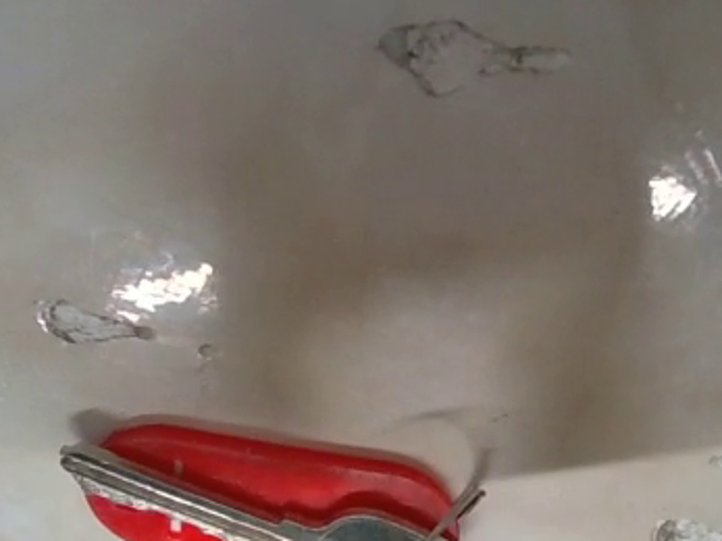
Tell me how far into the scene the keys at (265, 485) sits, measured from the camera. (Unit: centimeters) 10.5 centimeters
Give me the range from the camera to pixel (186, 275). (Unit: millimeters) 91 millimeters
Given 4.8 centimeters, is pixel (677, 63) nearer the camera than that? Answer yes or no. No
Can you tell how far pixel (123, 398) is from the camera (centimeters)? 10.2 centimeters
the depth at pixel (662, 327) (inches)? 3.5 inches
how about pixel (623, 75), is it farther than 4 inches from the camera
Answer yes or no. No
